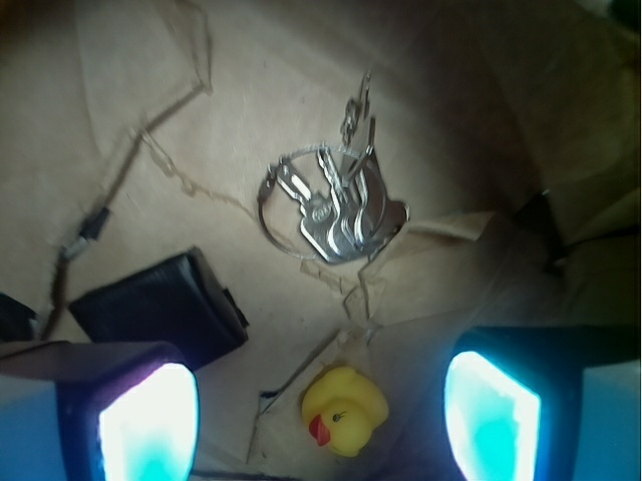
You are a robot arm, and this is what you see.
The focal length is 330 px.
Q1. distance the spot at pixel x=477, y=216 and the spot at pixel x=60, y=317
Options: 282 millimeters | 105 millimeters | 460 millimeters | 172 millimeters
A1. 172 millimeters

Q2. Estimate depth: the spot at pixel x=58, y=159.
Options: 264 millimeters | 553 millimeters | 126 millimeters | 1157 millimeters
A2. 126 millimeters

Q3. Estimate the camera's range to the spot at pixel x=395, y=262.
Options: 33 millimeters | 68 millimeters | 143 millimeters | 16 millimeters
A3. 143 millimeters

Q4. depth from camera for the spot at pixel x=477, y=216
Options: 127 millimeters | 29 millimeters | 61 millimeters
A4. 127 millimeters

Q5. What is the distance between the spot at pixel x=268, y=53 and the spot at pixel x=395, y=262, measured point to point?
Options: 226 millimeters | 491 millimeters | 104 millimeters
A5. 104 millimeters

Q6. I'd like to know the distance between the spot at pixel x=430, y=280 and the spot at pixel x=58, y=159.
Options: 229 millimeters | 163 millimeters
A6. 163 millimeters

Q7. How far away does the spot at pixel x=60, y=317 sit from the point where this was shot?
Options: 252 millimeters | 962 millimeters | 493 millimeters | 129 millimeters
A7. 129 millimeters

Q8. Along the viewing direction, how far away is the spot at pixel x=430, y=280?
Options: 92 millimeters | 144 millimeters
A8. 144 millimeters

